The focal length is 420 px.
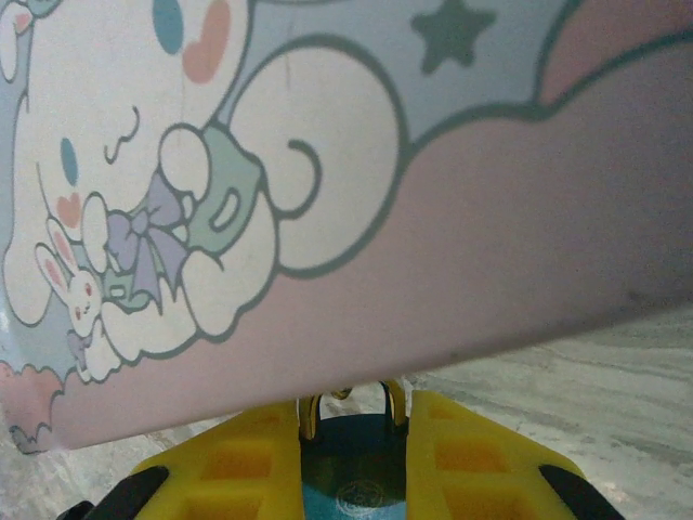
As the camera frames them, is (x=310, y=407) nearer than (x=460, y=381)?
Yes

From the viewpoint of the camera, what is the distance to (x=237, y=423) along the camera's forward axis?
7.9 centimetres

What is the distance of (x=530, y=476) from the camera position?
0.061 m

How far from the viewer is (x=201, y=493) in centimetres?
5.9

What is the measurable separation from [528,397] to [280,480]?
2.55 inches

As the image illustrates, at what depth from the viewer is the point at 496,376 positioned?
105 mm

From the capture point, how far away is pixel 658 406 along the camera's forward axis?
0.279 ft

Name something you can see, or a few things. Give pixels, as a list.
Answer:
- small dark padlock [354, 455]
- pale tin [357, 163]

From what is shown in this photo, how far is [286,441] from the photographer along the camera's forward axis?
7.3cm

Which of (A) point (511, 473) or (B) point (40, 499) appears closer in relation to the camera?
(A) point (511, 473)

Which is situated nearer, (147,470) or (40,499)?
(147,470)

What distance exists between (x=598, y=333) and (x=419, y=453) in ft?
0.167

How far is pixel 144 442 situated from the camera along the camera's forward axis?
223mm

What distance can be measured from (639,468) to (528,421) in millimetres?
23

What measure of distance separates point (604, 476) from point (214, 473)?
83 millimetres

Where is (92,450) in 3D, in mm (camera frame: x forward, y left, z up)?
(267, 163, -121)

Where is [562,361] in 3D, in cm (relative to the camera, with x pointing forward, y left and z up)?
(9.5, -4.9, -2.3)

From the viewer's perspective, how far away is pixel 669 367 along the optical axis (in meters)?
0.083
